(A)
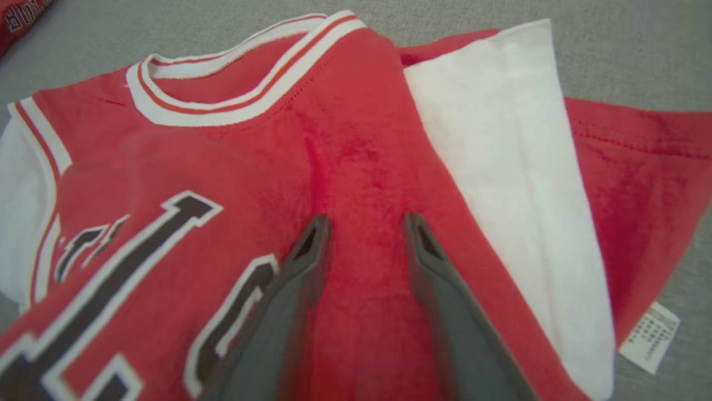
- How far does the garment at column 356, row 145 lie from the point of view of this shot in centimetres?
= 12.1
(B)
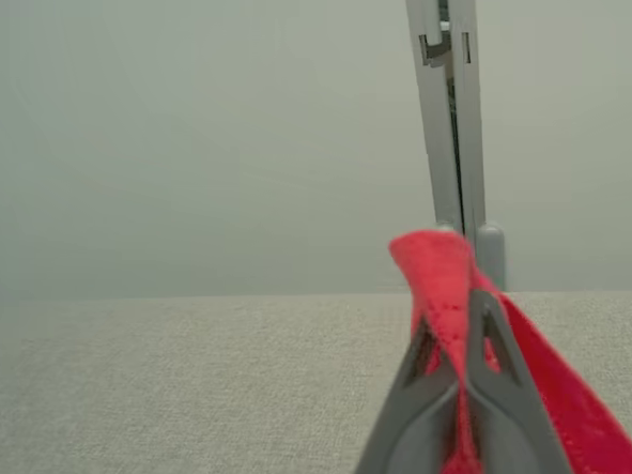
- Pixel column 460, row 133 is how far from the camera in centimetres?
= 68.1
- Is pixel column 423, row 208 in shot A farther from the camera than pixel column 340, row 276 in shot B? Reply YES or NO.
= NO
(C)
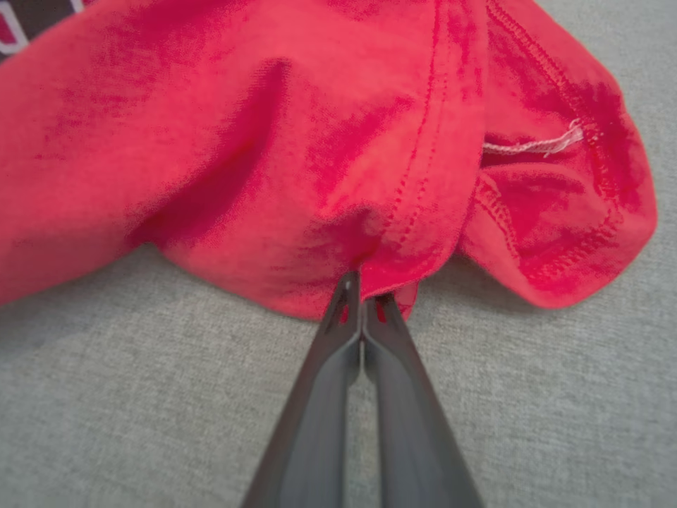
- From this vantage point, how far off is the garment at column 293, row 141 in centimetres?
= 8.7
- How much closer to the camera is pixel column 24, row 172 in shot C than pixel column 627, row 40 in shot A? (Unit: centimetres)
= 5.6
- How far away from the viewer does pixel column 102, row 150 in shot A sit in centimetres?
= 16.0
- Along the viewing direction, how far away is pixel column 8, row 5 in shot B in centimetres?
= 78.2
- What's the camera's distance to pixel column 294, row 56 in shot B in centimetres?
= 69.8
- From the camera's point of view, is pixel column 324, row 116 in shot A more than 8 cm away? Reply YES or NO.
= YES
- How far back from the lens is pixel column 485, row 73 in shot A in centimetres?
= 10.6
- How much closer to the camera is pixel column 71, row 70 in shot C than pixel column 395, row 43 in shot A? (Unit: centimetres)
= 7.5
